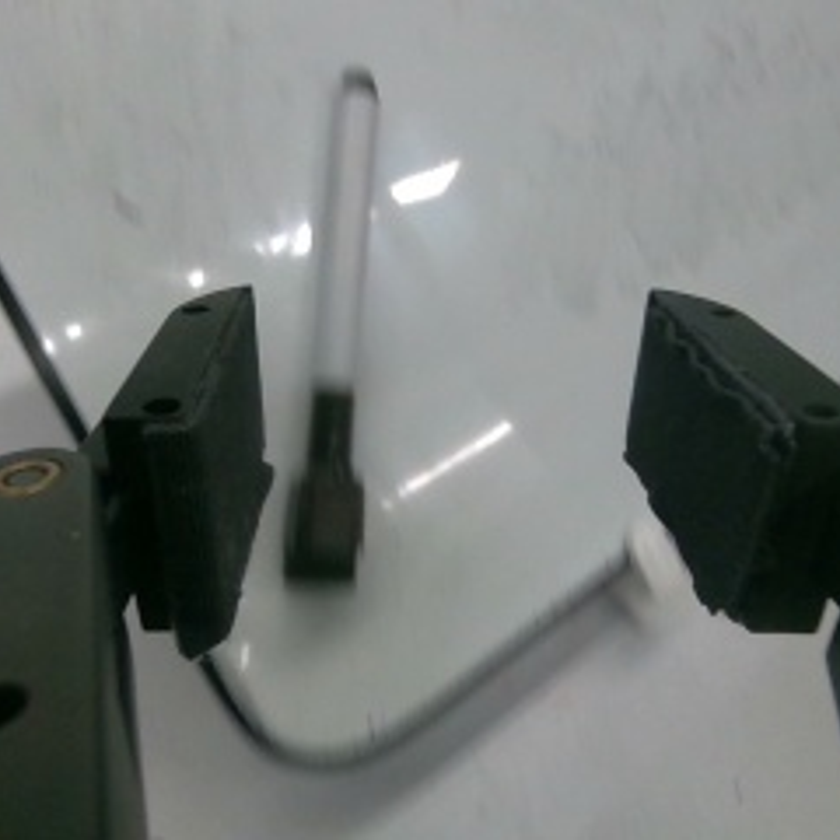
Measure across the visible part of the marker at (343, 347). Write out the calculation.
Actual size ≈ 12.5 cm
Edge pixels: (319, 582), (372, 77)
Size in the image = √((372 − 319)² + (582 − 77)²) = 508 px
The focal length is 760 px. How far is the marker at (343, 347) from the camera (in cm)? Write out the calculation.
Distance = focal length × actual size ÷ size in the image = 760 × 12.5 ÷ 508 = 18.7 cm
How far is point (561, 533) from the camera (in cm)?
20.6
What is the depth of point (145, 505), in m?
0.083
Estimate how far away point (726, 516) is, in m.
0.091
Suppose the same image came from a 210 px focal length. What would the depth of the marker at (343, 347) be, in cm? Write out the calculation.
Distance = focal length × actual size ÷ size in the image = 210 × 12.5 ÷ 508 = 5.2 cm
